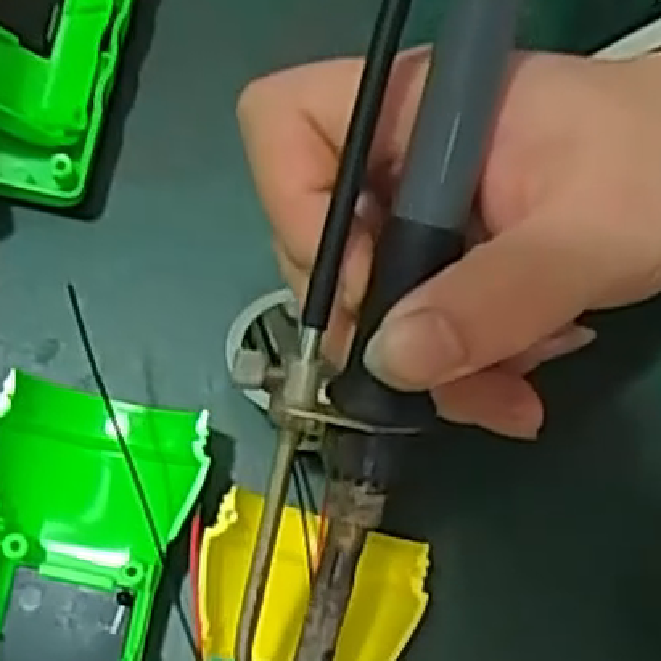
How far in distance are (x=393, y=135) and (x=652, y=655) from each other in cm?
15.0

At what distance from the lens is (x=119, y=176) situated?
310mm

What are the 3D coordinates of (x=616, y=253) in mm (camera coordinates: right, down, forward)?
(54, -14, 219)

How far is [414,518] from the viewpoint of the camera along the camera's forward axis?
28.4 centimetres

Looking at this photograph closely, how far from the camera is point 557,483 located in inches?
11.50

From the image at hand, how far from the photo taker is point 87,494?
287mm

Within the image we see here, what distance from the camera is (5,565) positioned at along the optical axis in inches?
10.33

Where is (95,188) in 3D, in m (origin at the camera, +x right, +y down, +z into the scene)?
(-0.063, -0.038, 0.304)

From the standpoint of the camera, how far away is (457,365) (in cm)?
21.5

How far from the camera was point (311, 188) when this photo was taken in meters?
0.222

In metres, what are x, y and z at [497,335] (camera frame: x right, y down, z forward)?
(0.031, 0.001, 0.213)

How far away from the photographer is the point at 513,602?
28.3cm

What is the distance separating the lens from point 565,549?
0.288 metres
